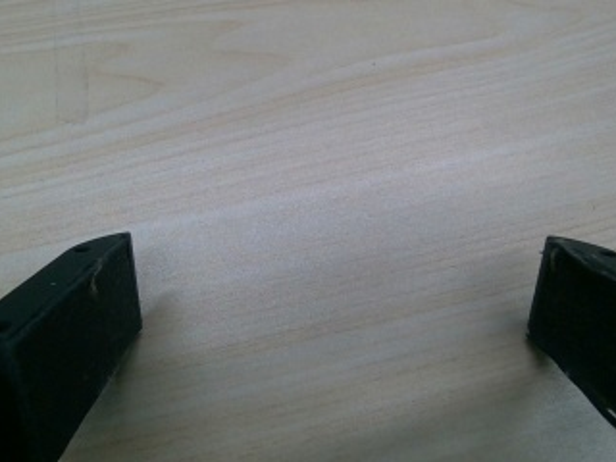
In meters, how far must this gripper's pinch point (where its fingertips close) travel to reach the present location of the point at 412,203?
0.026

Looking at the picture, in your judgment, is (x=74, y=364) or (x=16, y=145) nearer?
(x=74, y=364)

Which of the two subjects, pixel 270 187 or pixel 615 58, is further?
pixel 615 58

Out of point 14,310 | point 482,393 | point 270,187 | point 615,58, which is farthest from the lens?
point 615,58

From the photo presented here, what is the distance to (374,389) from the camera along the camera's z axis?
3.70 inches

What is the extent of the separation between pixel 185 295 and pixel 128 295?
0.021 meters

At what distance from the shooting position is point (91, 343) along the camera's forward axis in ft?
0.232

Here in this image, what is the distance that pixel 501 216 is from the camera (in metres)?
0.113

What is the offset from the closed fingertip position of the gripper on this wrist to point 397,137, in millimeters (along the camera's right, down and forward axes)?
(19, -34, 10)

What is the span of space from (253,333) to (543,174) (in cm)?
9.1

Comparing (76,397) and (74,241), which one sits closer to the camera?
(76,397)

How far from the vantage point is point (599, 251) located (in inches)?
3.11

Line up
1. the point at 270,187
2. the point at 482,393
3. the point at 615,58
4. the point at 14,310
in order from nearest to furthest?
the point at 14,310, the point at 482,393, the point at 270,187, the point at 615,58

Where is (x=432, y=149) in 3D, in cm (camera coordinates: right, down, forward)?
(3.6, -2.4, 12.2)

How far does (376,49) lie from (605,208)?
3.27 inches

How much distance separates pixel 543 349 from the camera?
0.095 metres

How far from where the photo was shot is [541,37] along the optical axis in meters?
0.143

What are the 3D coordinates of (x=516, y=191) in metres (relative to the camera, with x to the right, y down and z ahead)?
(0.057, -0.011, 0.116)

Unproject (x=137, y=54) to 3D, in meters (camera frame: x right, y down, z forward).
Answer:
(-0.057, -0.059, 0.136)

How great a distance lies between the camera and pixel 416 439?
0.090 metres

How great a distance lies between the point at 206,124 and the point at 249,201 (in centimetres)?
3.0

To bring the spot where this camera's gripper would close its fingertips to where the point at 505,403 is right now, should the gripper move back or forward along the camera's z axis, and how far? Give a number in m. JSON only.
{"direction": "back", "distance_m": 0.019}

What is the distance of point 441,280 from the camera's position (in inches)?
4.12

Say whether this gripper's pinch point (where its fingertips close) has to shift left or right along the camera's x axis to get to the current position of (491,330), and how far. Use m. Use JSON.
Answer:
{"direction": "right", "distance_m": 0.036}

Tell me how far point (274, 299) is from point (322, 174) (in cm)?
3.8

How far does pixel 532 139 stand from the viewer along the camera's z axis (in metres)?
0.124
